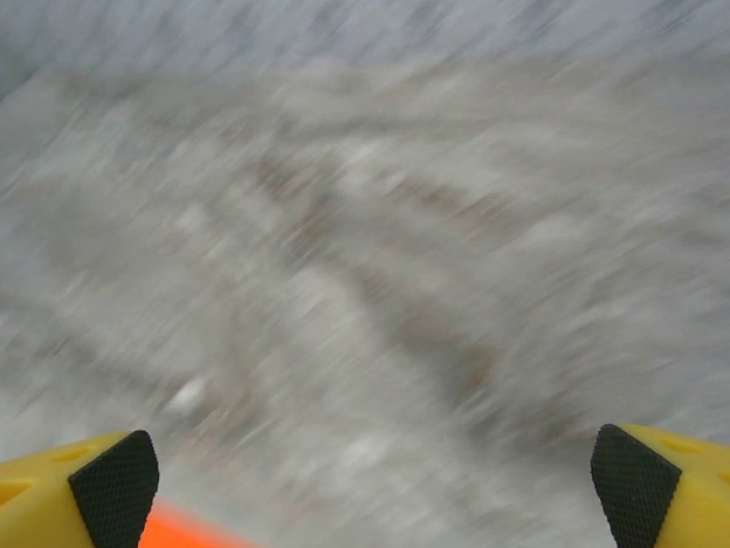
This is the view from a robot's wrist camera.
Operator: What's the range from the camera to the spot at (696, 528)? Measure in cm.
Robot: 6.5 cm, roughly.
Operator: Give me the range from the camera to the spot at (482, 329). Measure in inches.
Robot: About 11.8 in from the camera.
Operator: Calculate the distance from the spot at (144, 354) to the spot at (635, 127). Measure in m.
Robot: Straight line: 0.436 m.
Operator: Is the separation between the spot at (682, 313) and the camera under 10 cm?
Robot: No.
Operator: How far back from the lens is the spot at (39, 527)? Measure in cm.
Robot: It's about 6.3 cm away.
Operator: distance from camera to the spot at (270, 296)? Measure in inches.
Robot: It's roughly 13.9 in from the lens.
